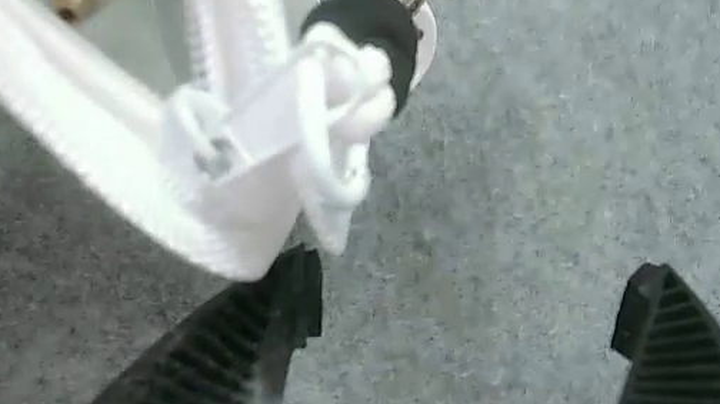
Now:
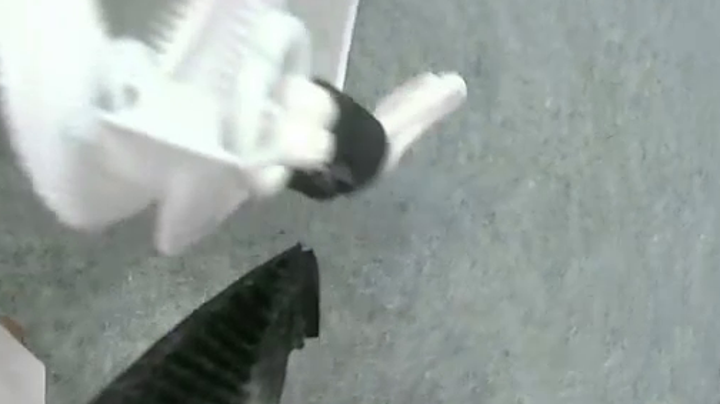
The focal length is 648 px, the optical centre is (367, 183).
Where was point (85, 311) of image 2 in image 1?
out of view
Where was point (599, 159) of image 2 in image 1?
[675, 162]
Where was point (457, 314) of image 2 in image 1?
[574, 371]
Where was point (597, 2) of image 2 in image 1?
[614, 9]
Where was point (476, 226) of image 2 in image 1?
[562, 274]
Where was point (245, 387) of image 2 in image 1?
on the gripper
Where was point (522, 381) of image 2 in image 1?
out of view
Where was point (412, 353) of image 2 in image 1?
out of view
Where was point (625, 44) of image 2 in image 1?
[660, 39]
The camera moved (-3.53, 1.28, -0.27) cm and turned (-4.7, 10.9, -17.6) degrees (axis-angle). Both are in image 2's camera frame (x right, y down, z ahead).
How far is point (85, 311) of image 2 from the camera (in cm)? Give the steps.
Match in image 1: out of view, so can't triangulate
Depth by eye ~ 25.2 cm
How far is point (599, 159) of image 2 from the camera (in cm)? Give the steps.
Match in image 1: (675, 162)
Lens distortion: small
Corrected for the turn = (675, 162) rotated by (4.7, -10.9, 17.6) degrees = (537, 183)
Shift in x = 537 - 599 = -62 px
Pixels from centre = 537 - 367 = 170 px
Depth = (focal length * move right - pixels from centre * move ahead) / shift = (648 * (-3.53) - 170 * (-0.27)) / (-62) = (-2287.44 - (-45.9)) / (-62) = -2241.54 / (-62) = 36.2 cm
